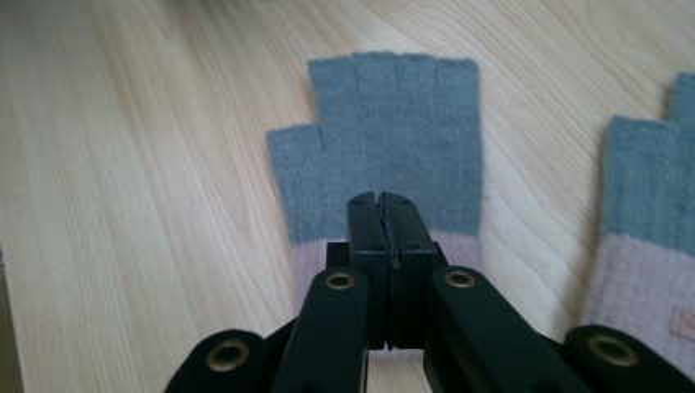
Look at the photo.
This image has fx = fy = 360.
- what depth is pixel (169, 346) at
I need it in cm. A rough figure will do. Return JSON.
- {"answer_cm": 16}
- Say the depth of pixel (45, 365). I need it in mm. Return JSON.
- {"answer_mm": 166}
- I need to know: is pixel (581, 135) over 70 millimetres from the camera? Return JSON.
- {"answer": true}
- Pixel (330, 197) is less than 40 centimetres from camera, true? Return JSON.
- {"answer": true}
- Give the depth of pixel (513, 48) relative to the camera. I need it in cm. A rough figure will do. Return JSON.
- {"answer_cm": 20}
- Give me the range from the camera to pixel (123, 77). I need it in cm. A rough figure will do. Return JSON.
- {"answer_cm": 22}
